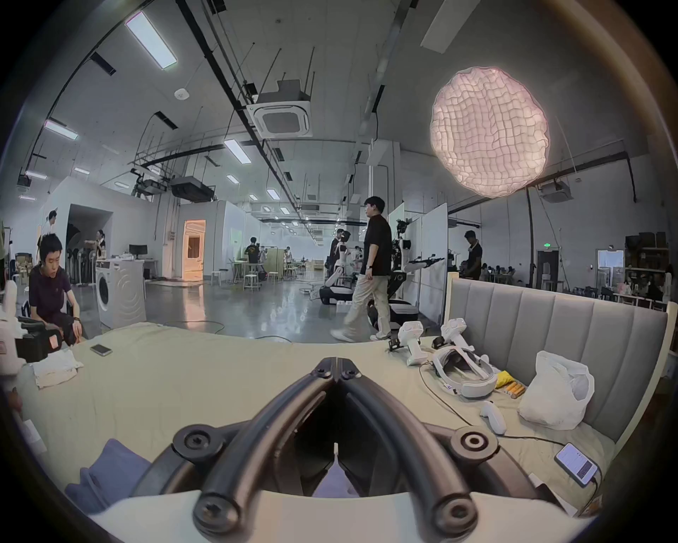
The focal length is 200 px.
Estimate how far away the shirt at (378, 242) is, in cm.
234.3
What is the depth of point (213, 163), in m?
5.309
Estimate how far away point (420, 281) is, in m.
3.438
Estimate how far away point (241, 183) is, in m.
6.480
